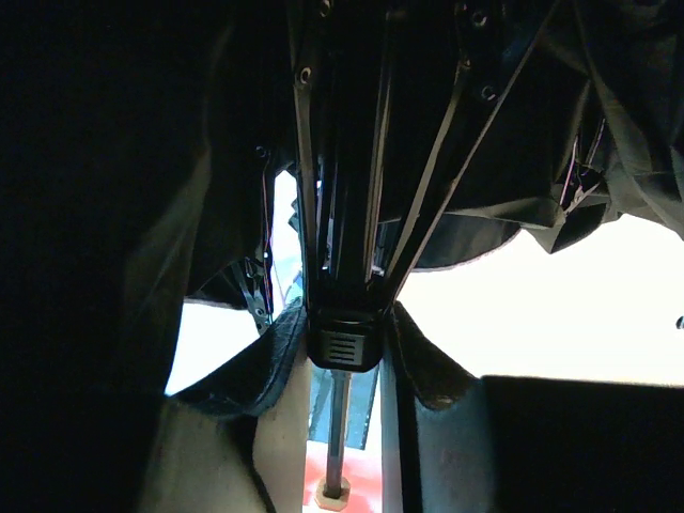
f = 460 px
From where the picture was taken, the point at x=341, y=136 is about 4.4 inches away.
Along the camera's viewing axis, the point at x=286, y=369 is 3.5 inches out.
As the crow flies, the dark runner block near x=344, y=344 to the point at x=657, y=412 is 3.9 inches.
